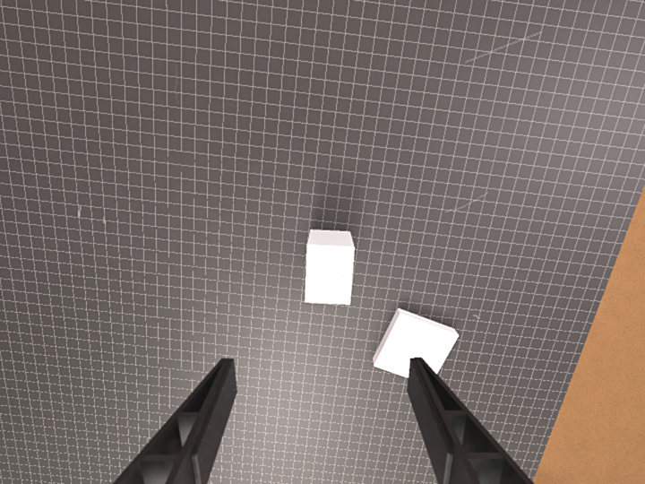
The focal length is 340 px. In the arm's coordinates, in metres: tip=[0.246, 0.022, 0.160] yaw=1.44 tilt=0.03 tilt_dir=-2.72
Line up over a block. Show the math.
Block: pixel (329, 266)
Where the gripper would land: (324, 280)
Error right in the image ~ 0.004 m
Error up in the image ~ 0.009 m
Image right, in the arm's axes = (cos(yaw), sin(yaw)) = (cos(1.44), sin(1.44)) = (0.130, 0.991)
Image up, in the arm's axes = (-sin(yaw), cos(yaw)) = (-0.991, 0.130)
Move = error right * image right + error up * image up = 0.004 * (0.130, 0.991) + 0.009 * (-0.991, 0.130) = (-0.008, 0.005) m
Target = tip + move = (0.246, 0.022) + (-0.008, 0.005) = (0.238, 0.027) m
Length of the move = sqrt((-0.008)**2 + 0.005**2) = 0.009 m
Lined up before moving (within 0.02 m)? 0.009 < 0.02, so yes
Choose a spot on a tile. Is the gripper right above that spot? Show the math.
Tile: pixel (412, 342)
Where the gripper would land: (324, 280)
Error right in the image ~ 0.063 m
Error up in the image ~ -0.059 m
Image right, in the arm's axes = (cos(yaw), sin(yaw)) = (cos(1.44), sin(1.44)) = (0.130, 0.991)
Image up, in the arm's axes = (-sin(yaw), cos(yaw)) = (-0.991, 0.130)
Move = error right * image right + error up * image up = 0.063 * (0.130, 0.991) + (-0.059) * (-0.991, 0.130) = (0.067, 0.055) m
Target = tip + move = (0.246, 0.022) + (0.067, 0.055) = (0.313, 0.077) m
Length of the move = sqrt(0.067**2 + 0.055**2) = 0.087 m
Lined up (within 0.02 m)? 0.087 >= 0.02, so no
